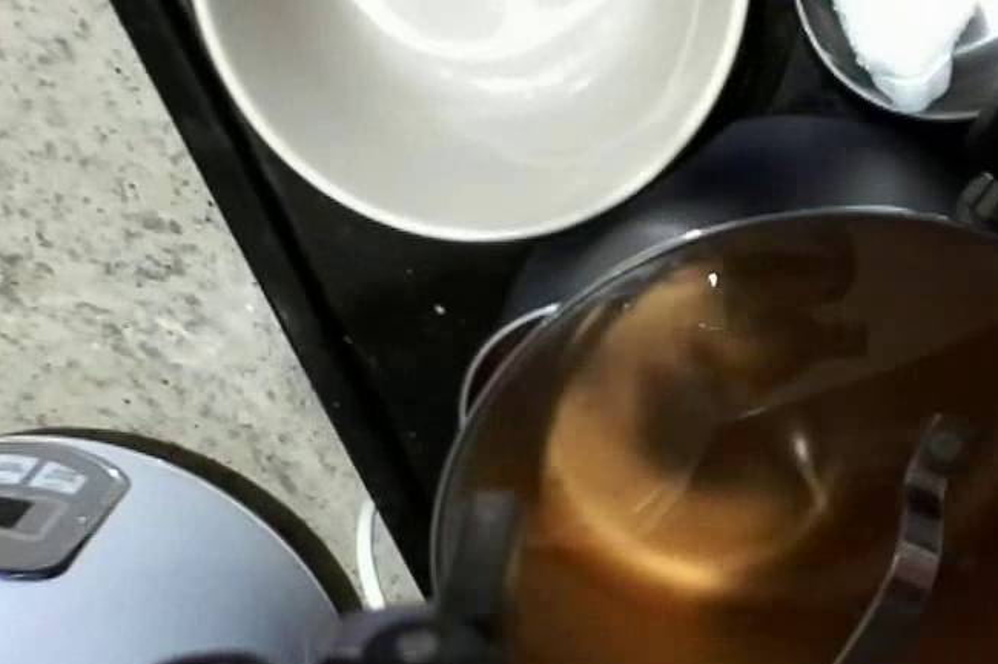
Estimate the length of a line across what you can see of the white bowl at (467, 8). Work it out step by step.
Physical size ≈ 14.9 cm
Edges: (206, 46), (736, 46)
Apparent size = 736 − 206 = 530 px
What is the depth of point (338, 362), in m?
0.46
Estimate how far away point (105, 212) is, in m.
0.48
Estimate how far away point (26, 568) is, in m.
0.42
